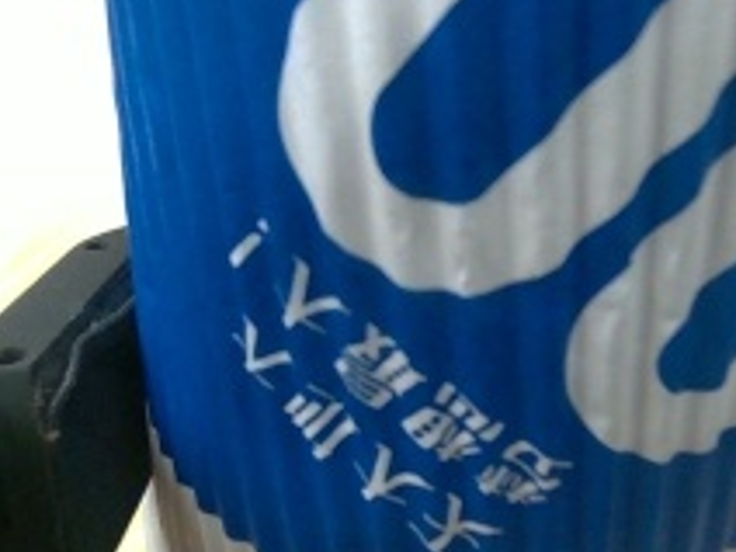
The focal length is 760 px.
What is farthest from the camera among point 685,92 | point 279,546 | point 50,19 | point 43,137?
point 50,19

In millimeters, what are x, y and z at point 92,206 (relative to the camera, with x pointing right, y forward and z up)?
(-99, 277, 25)

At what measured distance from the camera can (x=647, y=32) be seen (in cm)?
4.8

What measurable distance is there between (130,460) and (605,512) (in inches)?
1.95

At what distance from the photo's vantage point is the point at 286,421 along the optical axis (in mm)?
65

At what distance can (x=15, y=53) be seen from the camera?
0.371m

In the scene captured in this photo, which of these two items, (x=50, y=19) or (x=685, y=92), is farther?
(x=50, y=19)

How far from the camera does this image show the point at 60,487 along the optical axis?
0.072 m

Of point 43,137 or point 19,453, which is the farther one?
point 43,137

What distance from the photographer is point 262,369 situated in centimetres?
6.3

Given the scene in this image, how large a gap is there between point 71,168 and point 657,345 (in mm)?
279

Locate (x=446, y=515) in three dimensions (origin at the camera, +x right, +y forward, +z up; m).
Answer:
(0.007, 0.064, -0.021)

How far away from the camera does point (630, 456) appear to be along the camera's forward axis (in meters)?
0.063

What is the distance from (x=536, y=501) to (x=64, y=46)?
0.349m

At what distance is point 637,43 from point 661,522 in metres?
0.043

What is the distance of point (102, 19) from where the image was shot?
13.74 inches

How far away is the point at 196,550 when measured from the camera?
0.077 meters

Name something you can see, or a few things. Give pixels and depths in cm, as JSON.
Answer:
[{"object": "blue cup", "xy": [501, 244], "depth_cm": 5.4}]
